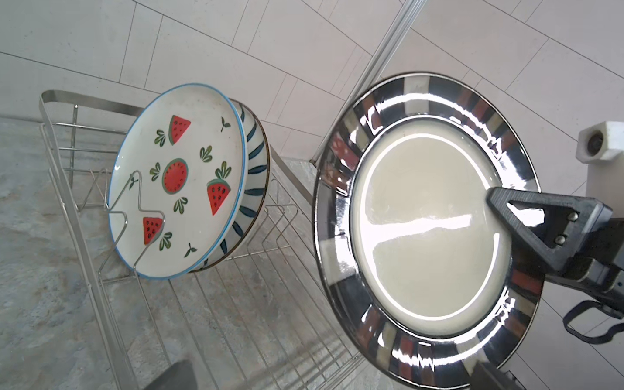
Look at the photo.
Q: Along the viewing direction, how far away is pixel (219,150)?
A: The distance between the lens and pixel (219,150) is 32.1cm.
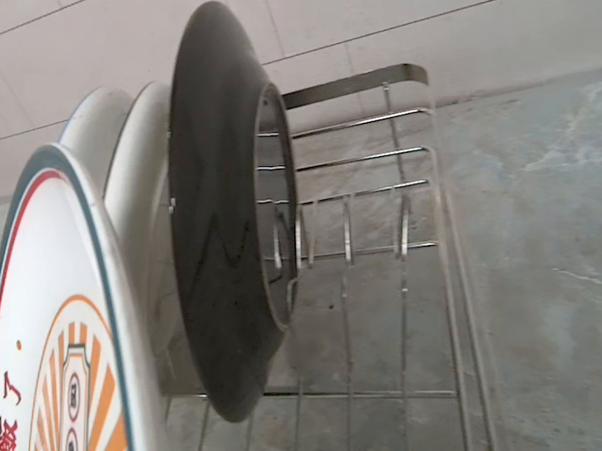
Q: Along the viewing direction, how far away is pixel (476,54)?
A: The distance between the lens and pixel (476,54) is 56.8cm.
